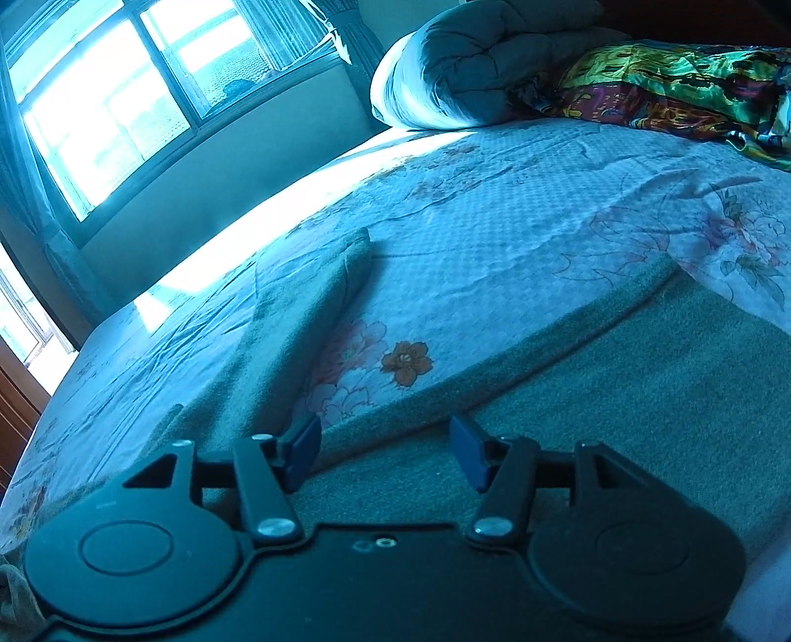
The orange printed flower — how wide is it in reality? Roughly 2.6 cm.
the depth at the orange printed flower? Roughly 20.7 cm.
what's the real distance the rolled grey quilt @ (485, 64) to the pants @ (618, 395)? Roughly 65.9 cm.
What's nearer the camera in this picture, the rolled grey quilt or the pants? The pants.
